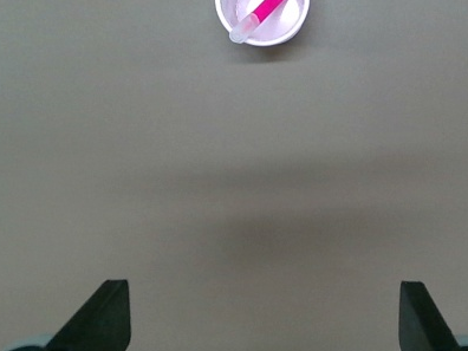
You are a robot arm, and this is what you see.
how far is the hand from the pink marker at (272, 7) at the finger tips
In mm, please. No need to be exact. Answer in a sentence.
The distance separating the pink marker at (272, 7) from the fingertips is 342 millimeters.
